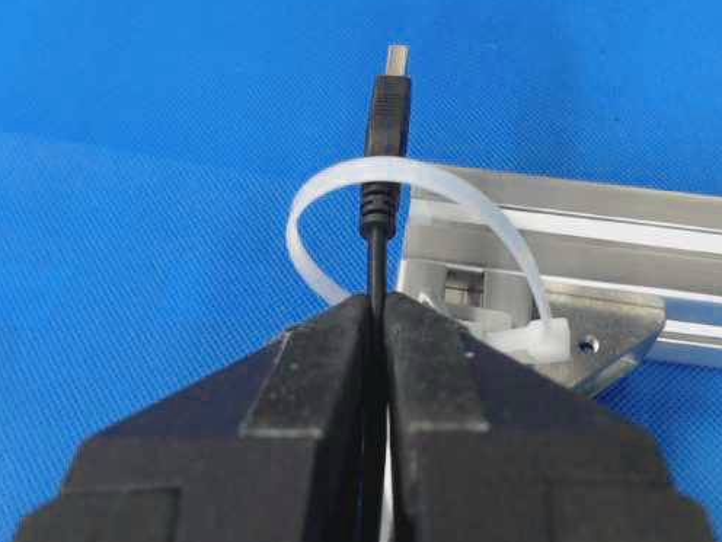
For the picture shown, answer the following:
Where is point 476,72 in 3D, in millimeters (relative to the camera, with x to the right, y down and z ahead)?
(33, -57, 270)

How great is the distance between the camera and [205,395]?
0.341 feet

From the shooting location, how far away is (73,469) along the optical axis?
0.086 metres

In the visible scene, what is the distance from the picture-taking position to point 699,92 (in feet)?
0.873

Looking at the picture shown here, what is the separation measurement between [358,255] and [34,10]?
0.431 ft

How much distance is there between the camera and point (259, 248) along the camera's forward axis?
236 mm

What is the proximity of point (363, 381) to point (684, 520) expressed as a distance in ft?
0.219

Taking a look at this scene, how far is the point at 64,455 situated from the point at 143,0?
145 millimetres

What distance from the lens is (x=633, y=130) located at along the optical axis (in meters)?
0.258

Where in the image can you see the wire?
[383, 128]

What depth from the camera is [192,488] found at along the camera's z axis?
0.268ft

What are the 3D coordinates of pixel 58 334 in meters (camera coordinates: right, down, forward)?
(-0.071, 0.015, 0.223)

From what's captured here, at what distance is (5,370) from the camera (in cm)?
21.8

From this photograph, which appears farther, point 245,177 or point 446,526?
point 245,177

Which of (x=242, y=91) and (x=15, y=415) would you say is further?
(x=242, y=91)

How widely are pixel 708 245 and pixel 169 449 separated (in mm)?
145

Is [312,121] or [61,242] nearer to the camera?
[61,242]

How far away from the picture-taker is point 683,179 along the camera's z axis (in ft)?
0.814
